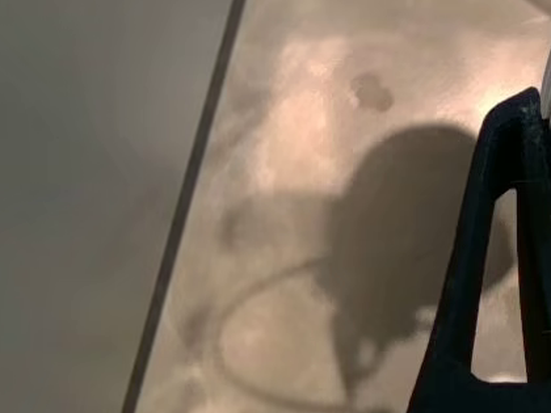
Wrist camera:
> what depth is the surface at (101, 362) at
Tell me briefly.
Close to 50.8 centimetres.
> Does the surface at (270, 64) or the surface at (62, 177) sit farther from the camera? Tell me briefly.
The surface at (270, 64).
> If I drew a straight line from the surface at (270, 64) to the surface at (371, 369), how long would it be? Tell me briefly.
Somewhere around 23.9 centimetres.
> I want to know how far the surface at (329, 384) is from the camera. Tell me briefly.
Around 65.0 centimetres.
